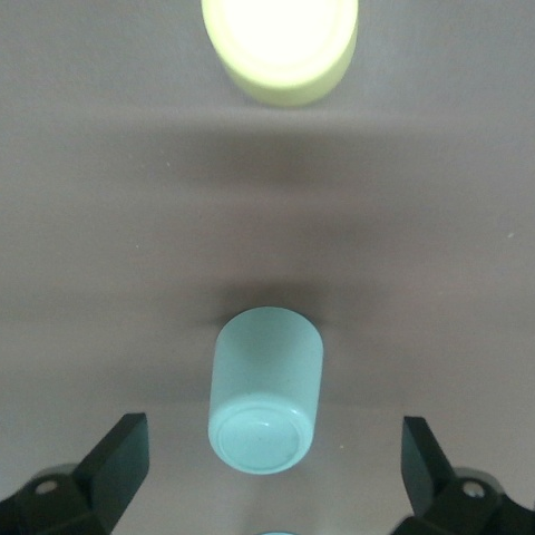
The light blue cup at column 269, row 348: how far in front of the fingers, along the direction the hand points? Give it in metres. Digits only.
0.094

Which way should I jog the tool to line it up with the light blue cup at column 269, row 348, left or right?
left

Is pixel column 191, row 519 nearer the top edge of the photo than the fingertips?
no

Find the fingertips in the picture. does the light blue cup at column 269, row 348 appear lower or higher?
higher

